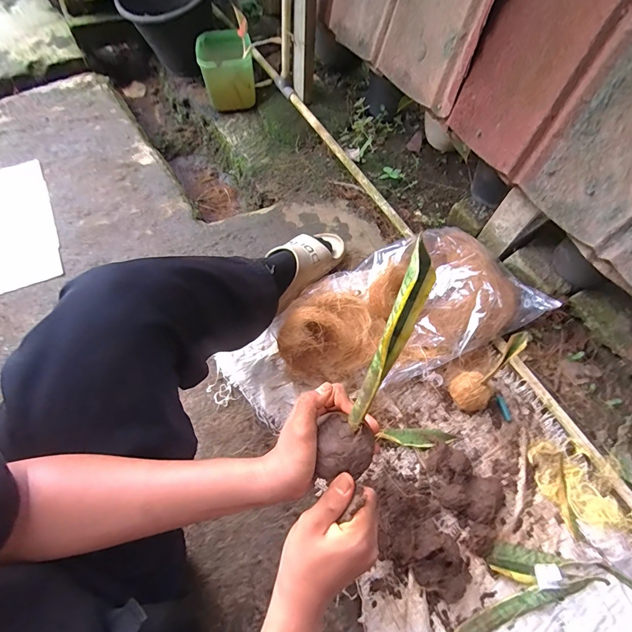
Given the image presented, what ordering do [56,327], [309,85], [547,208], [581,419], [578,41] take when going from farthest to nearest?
1. [309,85]
2. [581,419]
3. [547,208]
4. [578,41]
5. [56,327]

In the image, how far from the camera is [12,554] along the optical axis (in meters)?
0.286

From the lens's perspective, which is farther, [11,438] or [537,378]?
[537,378]

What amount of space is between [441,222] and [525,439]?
56.8cm

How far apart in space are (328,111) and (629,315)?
950 millimetres

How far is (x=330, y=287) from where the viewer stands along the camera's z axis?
0.822 m

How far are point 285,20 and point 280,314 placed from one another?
790 millimetres

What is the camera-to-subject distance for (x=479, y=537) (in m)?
0.606

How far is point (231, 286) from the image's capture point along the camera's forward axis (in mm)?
517

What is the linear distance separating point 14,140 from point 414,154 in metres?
1.091

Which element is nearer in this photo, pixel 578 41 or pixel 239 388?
pixel 578 41

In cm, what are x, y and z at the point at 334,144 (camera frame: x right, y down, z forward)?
(5.2, -47.4, 100.6)

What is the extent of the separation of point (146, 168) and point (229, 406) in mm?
699

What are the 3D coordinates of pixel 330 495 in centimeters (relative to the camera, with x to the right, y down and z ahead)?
(1.4, 16.5, 33.4)

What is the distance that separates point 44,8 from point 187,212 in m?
1.045

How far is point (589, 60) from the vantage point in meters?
0.512

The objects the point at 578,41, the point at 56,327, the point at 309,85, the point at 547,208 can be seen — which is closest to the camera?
the point at 56,327

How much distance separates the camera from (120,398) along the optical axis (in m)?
0.463

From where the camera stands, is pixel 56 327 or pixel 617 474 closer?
pixel 56 327

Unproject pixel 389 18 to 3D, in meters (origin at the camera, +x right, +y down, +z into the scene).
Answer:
(0.157, -0.636, 0.775)

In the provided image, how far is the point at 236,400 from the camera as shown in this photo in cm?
71.7

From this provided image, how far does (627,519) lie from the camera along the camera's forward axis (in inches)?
25.75

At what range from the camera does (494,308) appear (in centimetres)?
74.3
